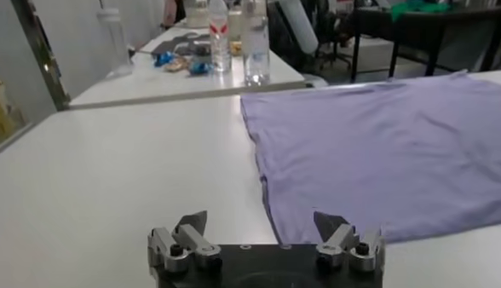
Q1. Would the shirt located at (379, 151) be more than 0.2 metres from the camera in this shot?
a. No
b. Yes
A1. b

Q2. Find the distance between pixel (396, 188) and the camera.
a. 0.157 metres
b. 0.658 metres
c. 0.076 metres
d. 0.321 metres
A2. d

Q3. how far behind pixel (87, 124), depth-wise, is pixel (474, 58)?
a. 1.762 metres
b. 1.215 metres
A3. a

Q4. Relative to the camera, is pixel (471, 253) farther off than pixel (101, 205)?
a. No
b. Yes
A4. a

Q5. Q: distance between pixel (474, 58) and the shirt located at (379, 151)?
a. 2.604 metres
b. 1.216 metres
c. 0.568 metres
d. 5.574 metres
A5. a

